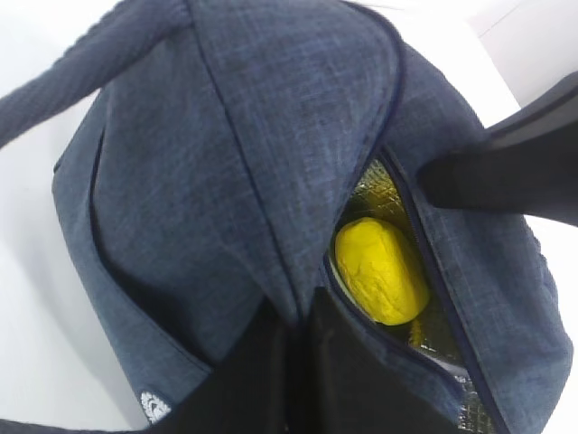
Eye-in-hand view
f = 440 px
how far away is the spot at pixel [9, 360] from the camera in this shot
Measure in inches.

About 8.0in.

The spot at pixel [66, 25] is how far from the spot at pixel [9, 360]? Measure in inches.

About 8.1in.

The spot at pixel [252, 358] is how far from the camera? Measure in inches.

About 3.2in.

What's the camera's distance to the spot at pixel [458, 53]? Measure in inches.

About 23.9in.

